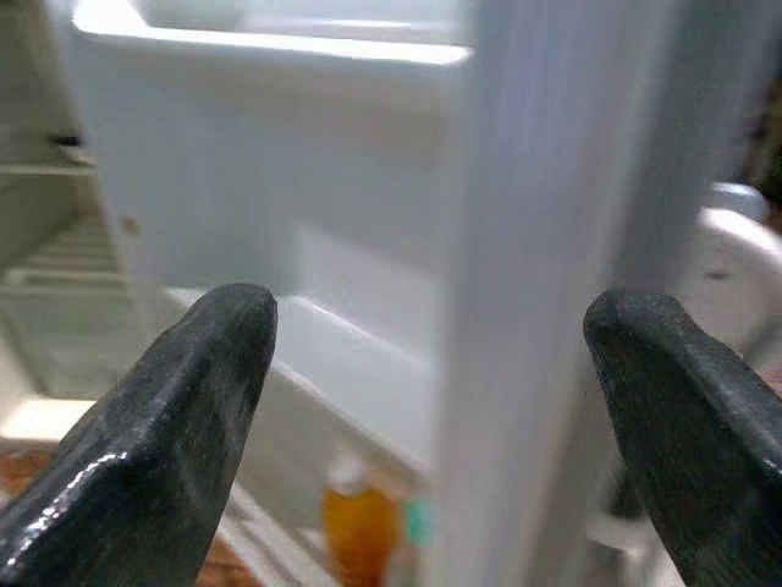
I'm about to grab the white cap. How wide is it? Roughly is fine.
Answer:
3 cm.
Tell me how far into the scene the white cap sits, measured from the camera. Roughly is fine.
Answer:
42 cm.
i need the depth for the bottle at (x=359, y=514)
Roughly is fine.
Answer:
43 cm.
